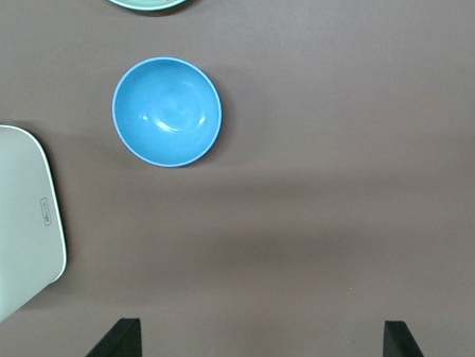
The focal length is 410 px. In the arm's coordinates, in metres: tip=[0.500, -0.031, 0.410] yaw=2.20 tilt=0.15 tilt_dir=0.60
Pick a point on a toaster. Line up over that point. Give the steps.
Toaster: at (5, 232)
Where the gripper would land: (284, 146)
Gap right in the image ≈ -0.315 m
Gap up in the image ≈ -0.070 m
Image right, in the arm's axes = (cos(yaw), sin(yaw)) = (cos(2.20), sin(2.20)) = (-0.589, 0.808)
Image up, in the arm's axes = (-sin(yaw), cos(yaw)) = (-0.808, -0.589)
Move = gap right · image right + gap up · image up = -0.315 · (-0.589, 0.808) + (-0.070) · (-0.808, -0.589) = (0.242, -0.213) m
New position = tip + move = (0.500, -0.031) + (0.242, -0.213) = (0.742, -0.244) m
Distance to move = √(0.242² + (-0.213)²) = 0.322 m
Already lined up (within 0.02 m)? 0.322 ≥ 0.02, so no
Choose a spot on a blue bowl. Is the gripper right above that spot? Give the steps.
Blue bowl: at (165, 102)
Where the gripper would land: (284, 146)
Gap right in the image ≈ -0.156 m
Gap up in the image ≈ 0.063 m
Image right, in the arm's axes = (cos(yaw), sin(yaw)) = (cos(2.20), sin(2.20)) = (-0.589, 0.808)
Image up, in the arm's axes = (-sin(yaw), cos(yaw)) = (-0.808, -0.589)
Move = gap right · image right + gap up · image up = -0.156 · (-0.589, 0.808) + 0.063 · (-0.808, -0.589) = (0.041, -0.163) m
New position = tip + move = (0.500, -0.031) + (0.041, -0.163) = (0.541, -0.194) m
Distance to move = √(0.041² + (-0.163)²) = 0.168 m
Lined up (within 0.02 m)? 0.168 ≥ 0.02, so no
